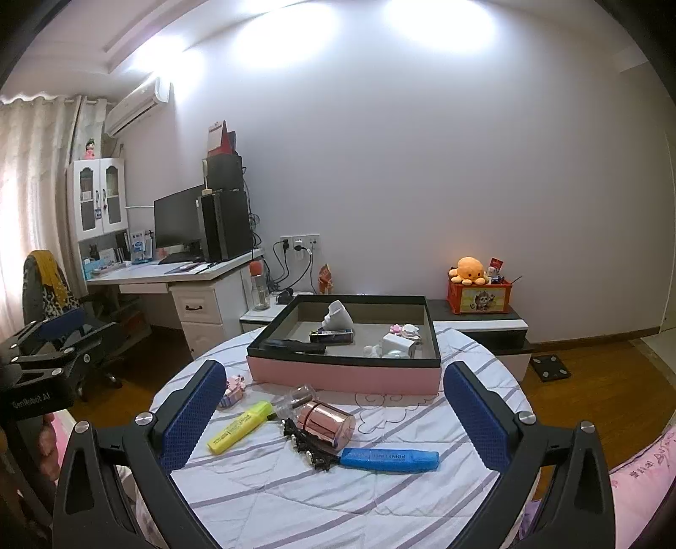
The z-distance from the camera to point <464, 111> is one thousand thirty-three millimetres.
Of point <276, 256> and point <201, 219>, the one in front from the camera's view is point <201, 219>.
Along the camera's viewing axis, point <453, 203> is one thousand two hundred twenty-six millimetres out.
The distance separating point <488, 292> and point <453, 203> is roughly four hundred ninety-seven millimetres.
